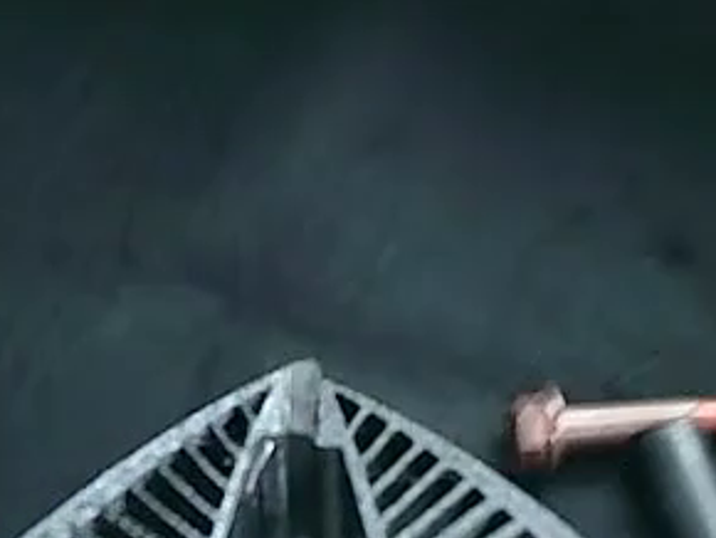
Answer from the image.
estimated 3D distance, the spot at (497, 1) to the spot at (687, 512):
15.9 centimeters
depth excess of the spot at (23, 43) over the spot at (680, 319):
4.3 centimeters
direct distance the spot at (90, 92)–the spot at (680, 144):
15.9 centimeters
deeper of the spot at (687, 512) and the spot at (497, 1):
the spot at (497, 1)
